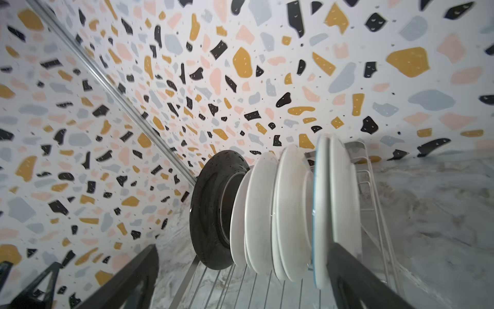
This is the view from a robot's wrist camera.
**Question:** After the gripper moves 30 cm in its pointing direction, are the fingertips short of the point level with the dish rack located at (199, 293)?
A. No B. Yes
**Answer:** A.

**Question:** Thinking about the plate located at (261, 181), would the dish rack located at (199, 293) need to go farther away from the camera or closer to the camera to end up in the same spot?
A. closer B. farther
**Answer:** A.

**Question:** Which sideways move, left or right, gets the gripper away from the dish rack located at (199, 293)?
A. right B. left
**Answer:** A.

